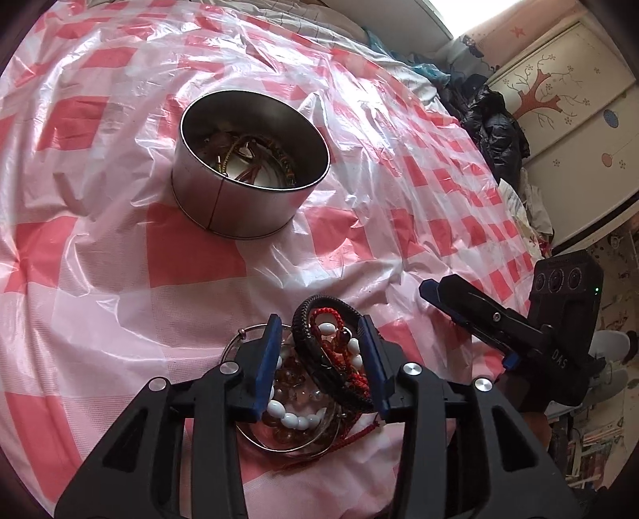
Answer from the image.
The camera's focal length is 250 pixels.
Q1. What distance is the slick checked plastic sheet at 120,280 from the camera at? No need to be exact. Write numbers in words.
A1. Ten centimetres

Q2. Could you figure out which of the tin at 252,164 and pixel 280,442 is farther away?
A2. The tin at 252,164

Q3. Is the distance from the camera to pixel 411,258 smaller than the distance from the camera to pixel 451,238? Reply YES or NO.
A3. YES

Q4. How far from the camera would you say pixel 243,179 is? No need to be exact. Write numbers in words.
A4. Fifteen centimetres

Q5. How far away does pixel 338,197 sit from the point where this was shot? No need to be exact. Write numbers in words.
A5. Twenty-one centimetres

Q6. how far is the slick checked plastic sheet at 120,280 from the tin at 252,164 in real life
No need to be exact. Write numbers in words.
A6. Twelve centimetres

